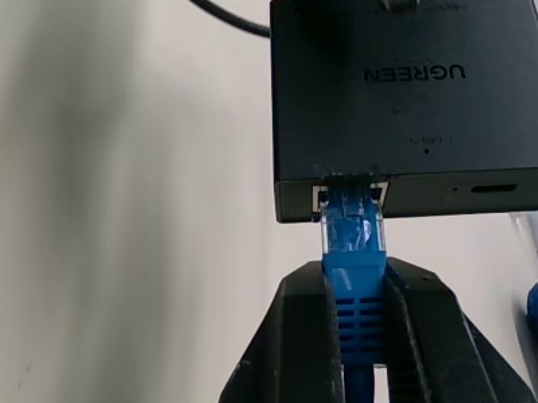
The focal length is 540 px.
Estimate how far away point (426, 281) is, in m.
0.09
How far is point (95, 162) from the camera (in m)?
0.20
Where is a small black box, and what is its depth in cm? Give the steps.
Position in the image: (436, 104)
Opposite edges: (419, 9), (429, 215)
Size in the image = √((429 − 419)² + (215 − 9)²) = 206 px
Physical size ≈ 4.8 cm
Distance from the camera = focal length × physical size / size in the image = 540 × 4.8 / 206 = 12.6 cm
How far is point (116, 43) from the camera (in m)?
0.23
